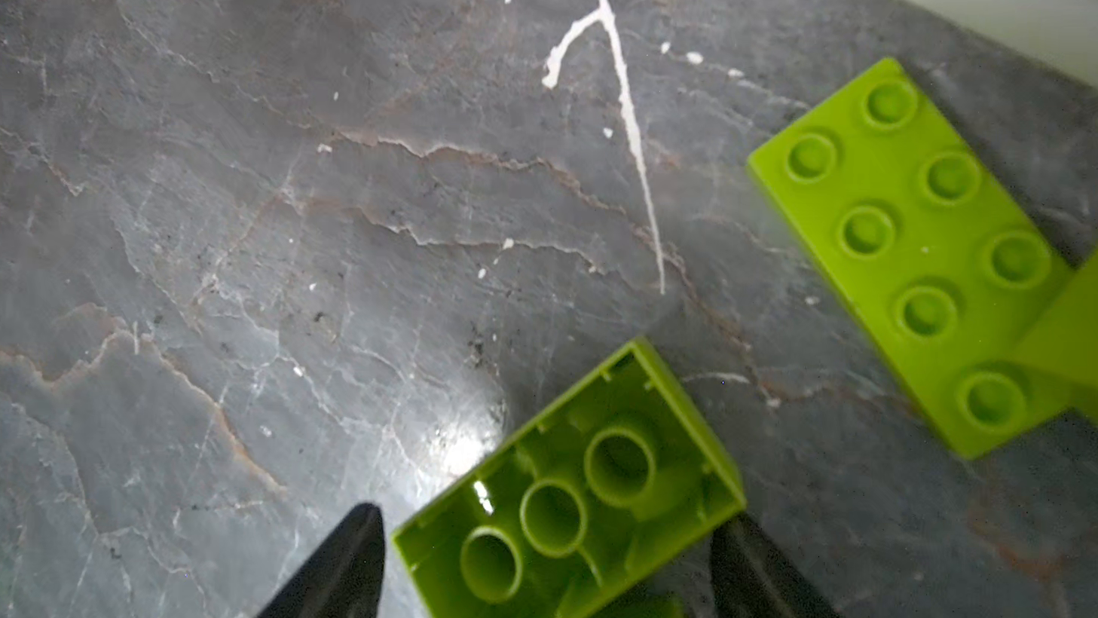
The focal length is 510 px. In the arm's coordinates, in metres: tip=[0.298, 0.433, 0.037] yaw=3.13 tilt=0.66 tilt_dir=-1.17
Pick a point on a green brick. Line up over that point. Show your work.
Green brick: at (940, 266)
Going straight down, the gripper lands at: (550, 524)
Offset right in the image ≈ 0.070 m
Offset up in the image ≈ 0.045 m
Image right, in the arm's axes = (cos(yaw), sin(yaw)) = (cos(3.13), sin(3.13)) = (-1.000, 0.012)
Image up, in the arm's axes = (-sin(yaw), cos(yaw)) = (-0.012, -1.000)
Move = offset right × image right + offset up × image up = 0.070 × (-1.000, 0.012) + 0.045 × (-0.012, -1.000) = (-0.071, -0.044) m
Target = tip + move = (0.298, 0.433) + (-0.071, -0.044) = (0.227, 0.389) m
Length of the move = √((-0.071)² + (-0.044)²) = 0.084 m
Lined up already (within 0.02 m)? 0.084 ≥ 0.02, so no
